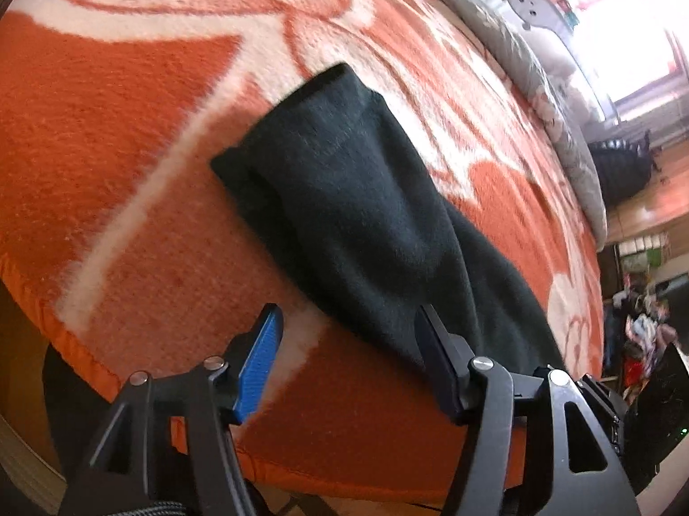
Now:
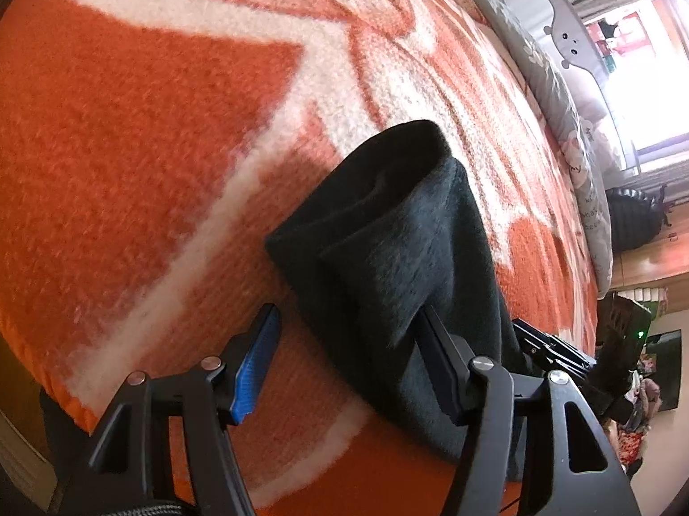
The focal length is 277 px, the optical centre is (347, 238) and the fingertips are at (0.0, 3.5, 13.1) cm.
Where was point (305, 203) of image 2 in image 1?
[243, 138]
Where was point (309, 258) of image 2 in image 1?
[242, 168]
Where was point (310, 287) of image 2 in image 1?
[245, 188]
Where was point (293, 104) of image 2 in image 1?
[233, 76]
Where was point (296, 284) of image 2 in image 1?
[234, 189]
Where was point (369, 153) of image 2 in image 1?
[293, 96]
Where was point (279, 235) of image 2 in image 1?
[219, 156]
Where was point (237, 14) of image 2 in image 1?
[186, 21]
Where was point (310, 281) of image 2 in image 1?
[244, 184]
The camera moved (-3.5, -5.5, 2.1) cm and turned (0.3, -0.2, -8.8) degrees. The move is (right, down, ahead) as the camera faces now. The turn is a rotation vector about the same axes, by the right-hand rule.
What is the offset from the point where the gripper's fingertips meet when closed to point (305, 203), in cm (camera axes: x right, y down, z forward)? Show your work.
Match in image 1: (243, 138)
Lens distortion: too large to triangulate
Depth by eye ~ 13.1 cm
Right of the camera = (x - centre x) * depth / focal length = (305 - 347) * 13.1 / 277 = -2.0 cm
Down from the camera = (y - centre y) * depth / focal length = (203 - 238) * 13.1 / 277 = -1.7 cm
Offset = (right, down, depth) - fingertips = (-2.0, -1.7, 13.1) - (0.0, 3.5, 13.1) = (-2.0, -5.2, 0.0) cm
If I closed now, would that point be between the fingertips? no
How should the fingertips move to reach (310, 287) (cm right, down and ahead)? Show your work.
Match in image 1: (245, 188)
Lens distortion: small
Without the rotation = (245, 188) rotated by (-0.3, 0.2, 8.8) degrees = (255, 175)
Shift in y = 175 - 287 = -112 px
Pixels from centre = 175 - 238 = -63 px
Depth = (focal length * move down - pixels from centre * move ahead) / shift = (277 * (-5.5) - (-63) * 2.1) / (-112) = (-1523.5 - (-132.3)) / (-112) = -1391.2 / (-112) = 12.4 cm
Right of the camera = (x - centre x) * depth / focal length = (310 - 347) * 12.4 / 277 = -1.7 cm
Down from the camera = (y - centre y) * depth / focal length = (287 - 238) * 12.4 / 277 = 2.2 cm
Offset = (right, down, depth) - fingertips = (-1.7, 2.2, 12.4) - (0.0, 3.5, 13.1) = (-1.7, -1.3, -0.7) cm
If I closed now, would that point be between the fingertips? maybe
